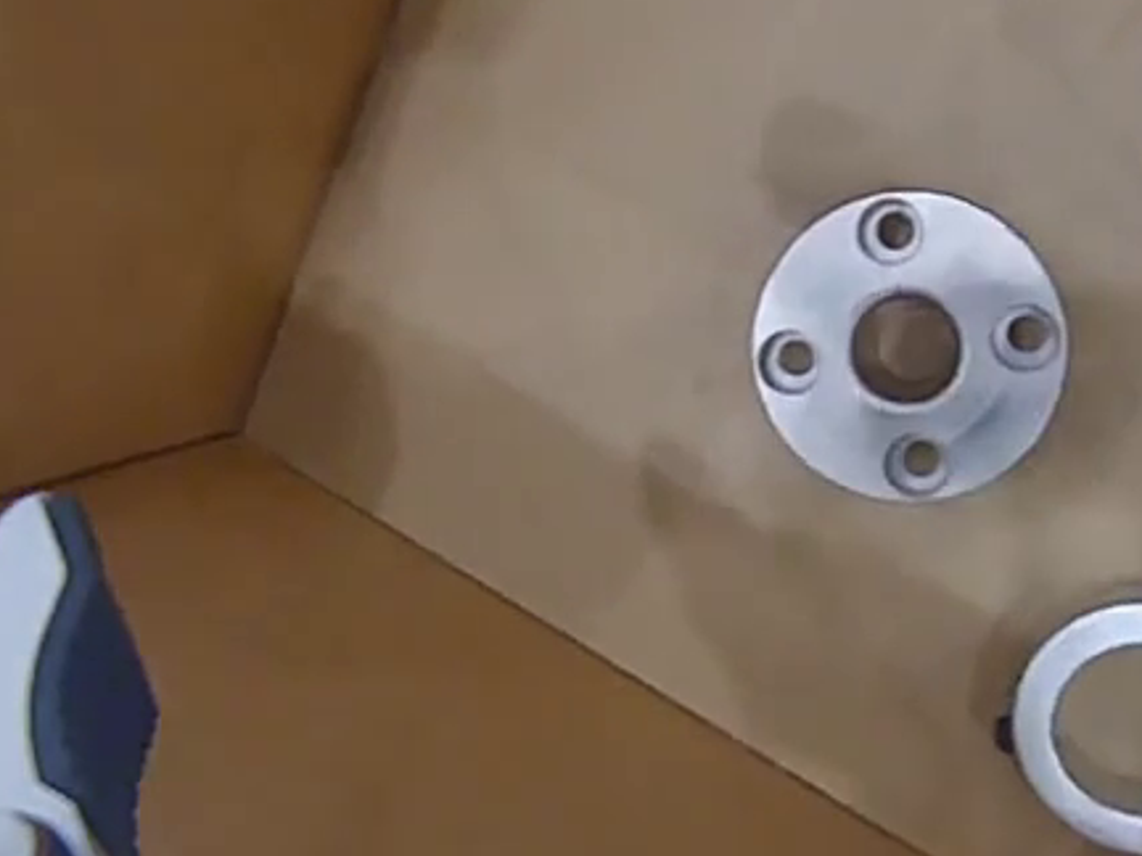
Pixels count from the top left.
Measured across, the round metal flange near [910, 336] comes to 5.7 cm.
